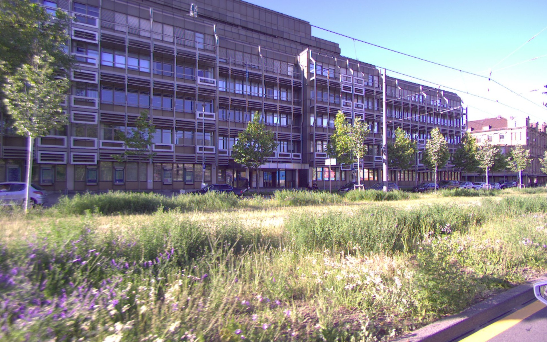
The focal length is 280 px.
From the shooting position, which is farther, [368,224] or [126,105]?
[126,105]

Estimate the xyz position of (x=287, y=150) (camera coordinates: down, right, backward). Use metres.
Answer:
(-3.33, 1.79, -42.99)

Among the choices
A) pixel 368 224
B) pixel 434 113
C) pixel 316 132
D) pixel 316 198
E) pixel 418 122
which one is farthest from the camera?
pixel 434 113

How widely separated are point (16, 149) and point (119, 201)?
24.4 m

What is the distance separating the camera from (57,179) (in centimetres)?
2840

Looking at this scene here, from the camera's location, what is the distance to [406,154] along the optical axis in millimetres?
42887

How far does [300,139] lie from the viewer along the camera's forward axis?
44.0 metres

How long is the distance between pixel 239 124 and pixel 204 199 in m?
28.0

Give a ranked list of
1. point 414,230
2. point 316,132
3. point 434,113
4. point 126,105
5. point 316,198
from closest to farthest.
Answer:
point 414,230
point 316,198
point 126,105
point 316,132
point 434,113

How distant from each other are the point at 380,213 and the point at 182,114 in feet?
105

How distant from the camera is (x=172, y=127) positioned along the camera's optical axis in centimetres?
3373

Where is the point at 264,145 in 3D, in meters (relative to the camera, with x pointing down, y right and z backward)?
(-2.87, -1.20, -30.20)

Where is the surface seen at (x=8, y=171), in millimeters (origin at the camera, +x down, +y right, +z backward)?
(-150, -25314, -26607)

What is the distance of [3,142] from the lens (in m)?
26.4

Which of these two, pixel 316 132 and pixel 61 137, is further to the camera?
pixel 316 132

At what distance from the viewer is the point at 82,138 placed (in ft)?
96.8

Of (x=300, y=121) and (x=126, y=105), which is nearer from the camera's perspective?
(x=126, y=105)

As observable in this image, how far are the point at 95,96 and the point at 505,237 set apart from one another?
3428 cm

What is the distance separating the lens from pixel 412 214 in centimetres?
704

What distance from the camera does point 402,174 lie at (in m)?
57.3

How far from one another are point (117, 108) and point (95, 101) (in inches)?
84.2

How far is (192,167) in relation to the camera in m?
34.6

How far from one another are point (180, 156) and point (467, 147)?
49.6 m
